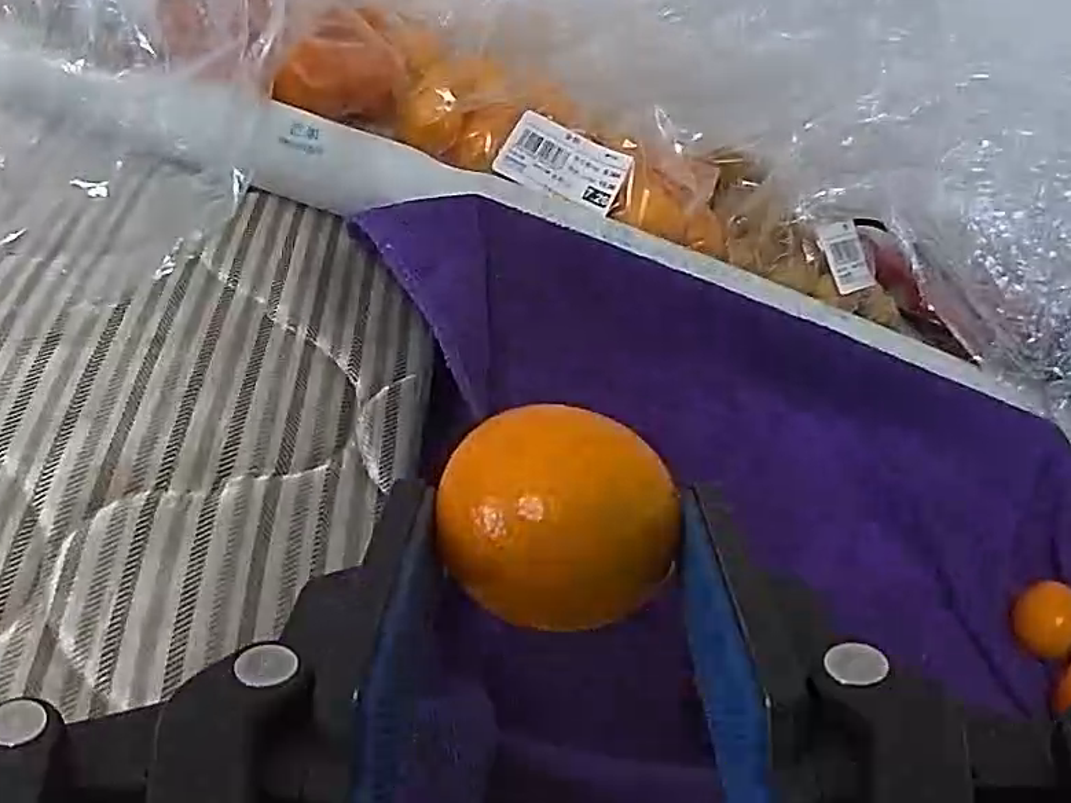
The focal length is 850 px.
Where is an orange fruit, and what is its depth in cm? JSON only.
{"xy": [551, 503], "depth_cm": 10.9}
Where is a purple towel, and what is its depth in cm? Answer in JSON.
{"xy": [872, 479], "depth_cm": 32.5}
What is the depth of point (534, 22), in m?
0.40
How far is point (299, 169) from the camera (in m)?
0.31
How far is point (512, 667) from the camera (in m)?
0.20
